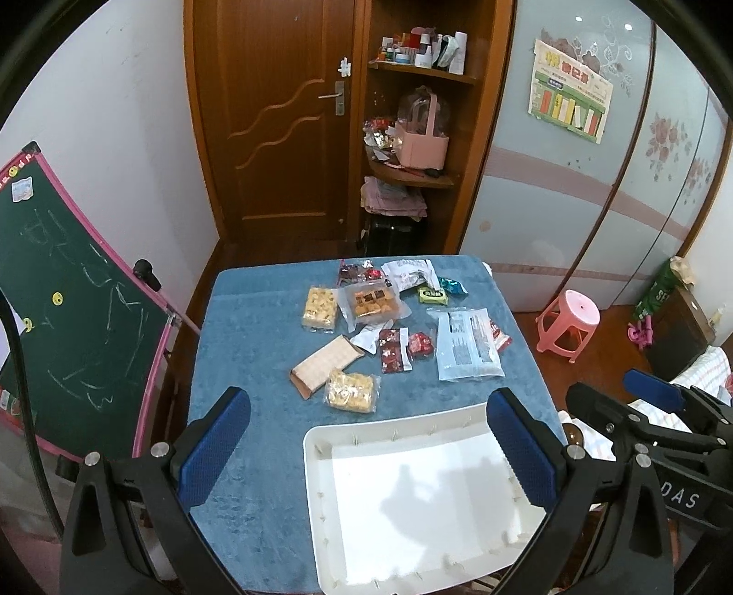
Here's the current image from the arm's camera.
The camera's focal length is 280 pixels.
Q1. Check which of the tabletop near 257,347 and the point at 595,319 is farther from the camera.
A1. The point at 595,319

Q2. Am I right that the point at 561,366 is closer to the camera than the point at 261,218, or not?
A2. Yes

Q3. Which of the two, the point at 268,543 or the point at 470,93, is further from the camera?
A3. The point at 470,93

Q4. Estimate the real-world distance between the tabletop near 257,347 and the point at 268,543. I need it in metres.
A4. 0.346 meters

